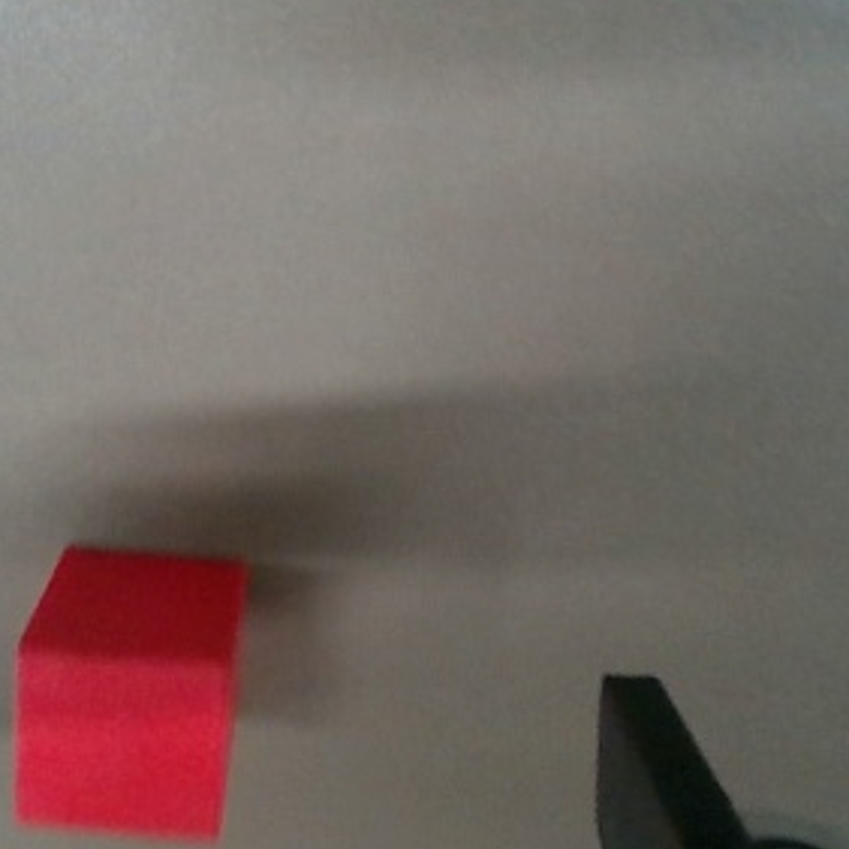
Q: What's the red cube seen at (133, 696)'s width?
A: 0.034 meters
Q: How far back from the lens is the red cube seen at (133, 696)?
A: 0.178 meters
